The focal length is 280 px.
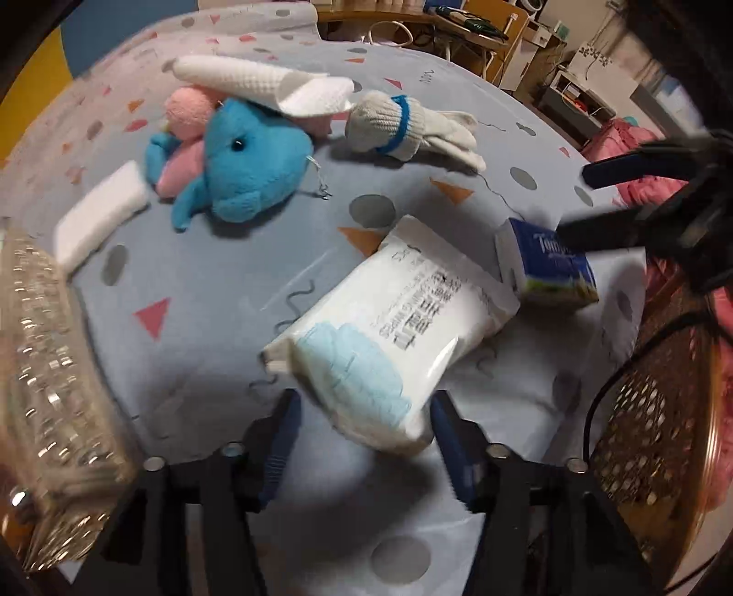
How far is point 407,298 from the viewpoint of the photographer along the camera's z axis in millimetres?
114

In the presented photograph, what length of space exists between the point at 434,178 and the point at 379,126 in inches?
2.30

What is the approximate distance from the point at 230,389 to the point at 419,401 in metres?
0.090

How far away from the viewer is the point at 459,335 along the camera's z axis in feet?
0.367

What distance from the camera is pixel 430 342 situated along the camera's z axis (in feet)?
0.350

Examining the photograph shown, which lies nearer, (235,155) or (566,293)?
(235,155)

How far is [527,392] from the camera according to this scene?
140mm

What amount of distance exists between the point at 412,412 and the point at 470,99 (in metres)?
0.369

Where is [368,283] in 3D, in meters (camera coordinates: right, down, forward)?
(0.002, -0.015, 0.114)

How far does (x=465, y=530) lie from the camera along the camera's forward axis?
11.0 centimetres

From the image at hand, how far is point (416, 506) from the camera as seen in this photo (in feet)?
0.374

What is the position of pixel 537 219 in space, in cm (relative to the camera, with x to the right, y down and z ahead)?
(14.4, -8.4, 19.1)

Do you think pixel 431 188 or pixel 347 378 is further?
pixel 431 188

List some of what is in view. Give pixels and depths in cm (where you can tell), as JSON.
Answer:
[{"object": "shiny patterned box", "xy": [46, 390]}, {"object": "blue patterned cloth", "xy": [220, 298], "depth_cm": 14.0}, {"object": "pink toy", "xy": [186, 117], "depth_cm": 11.2}, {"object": "blue plush toy", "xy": [250, 163], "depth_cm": 12.0}, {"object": "white cloth", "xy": [270, 83]}, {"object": "blue band", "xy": [405, 115]}]

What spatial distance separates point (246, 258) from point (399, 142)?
0.129m

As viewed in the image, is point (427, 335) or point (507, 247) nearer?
point (427, 335)

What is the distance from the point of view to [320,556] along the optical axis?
0.328 feet

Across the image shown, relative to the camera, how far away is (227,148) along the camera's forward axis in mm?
114
